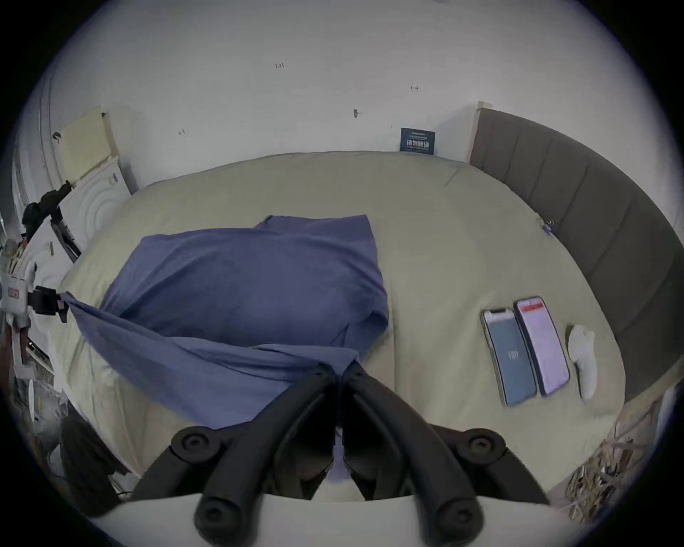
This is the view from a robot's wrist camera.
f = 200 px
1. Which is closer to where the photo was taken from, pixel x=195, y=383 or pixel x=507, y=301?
Pixel x=195, y=383.
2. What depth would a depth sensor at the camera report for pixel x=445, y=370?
20.5 cm.
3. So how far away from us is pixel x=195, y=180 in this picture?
73.5 cm.
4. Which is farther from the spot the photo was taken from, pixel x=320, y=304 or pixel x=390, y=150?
Pixel x=390, y=150.
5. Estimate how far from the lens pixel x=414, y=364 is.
21.4 cm.
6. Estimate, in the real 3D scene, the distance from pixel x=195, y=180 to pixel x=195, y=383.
97.5 cm.
